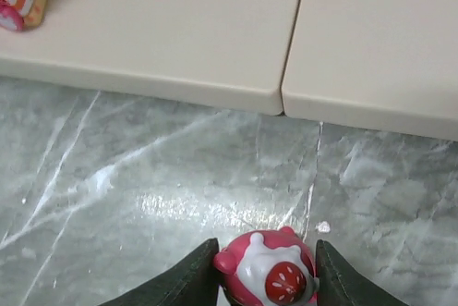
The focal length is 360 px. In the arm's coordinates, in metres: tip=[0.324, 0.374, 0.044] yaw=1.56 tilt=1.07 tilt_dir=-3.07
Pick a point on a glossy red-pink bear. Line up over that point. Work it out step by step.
Glossy red-pink bear: pixel (266, 266)
Where the gripper would land: (267, 250)
Error right in the picture ≈ 0.004 m
Error up in the picture ≈ -0.007 m
Picture right, in the arm's axes = (cos(yaw), sin(yaw)) = (cos(1.56), sin(1.56)) = (0.011, 1.000)
Picture up, in the arm's axes = (-sin(yaw), cos(yaw)) = (-1.000, 0.011)
Move = error right * picture right + error up * picture up = 0.004 * (0.011, 1.000) + (-0.007) * (-1.000, 0.011) = (0.007, 0.004) m
Goal = tip + move = (0.324, 0.374) + (0.007, 0.004) = (0.331, 0.378) m
Length of the move = sqrt(0.007^2 + 0.004^2) = 0.008 m
Already lined up (within 0.02 m)? 0.008 < 0.02, so yes
